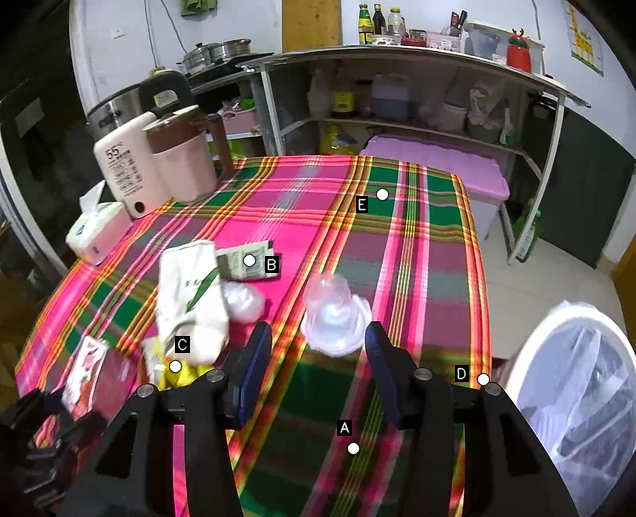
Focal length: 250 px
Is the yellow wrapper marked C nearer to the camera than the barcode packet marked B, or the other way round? The yellow wrapper
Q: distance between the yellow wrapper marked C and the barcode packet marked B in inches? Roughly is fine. About 4 in
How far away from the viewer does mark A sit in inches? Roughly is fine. About 4 in
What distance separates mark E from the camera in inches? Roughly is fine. About 10 in
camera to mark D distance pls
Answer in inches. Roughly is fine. About 5 in
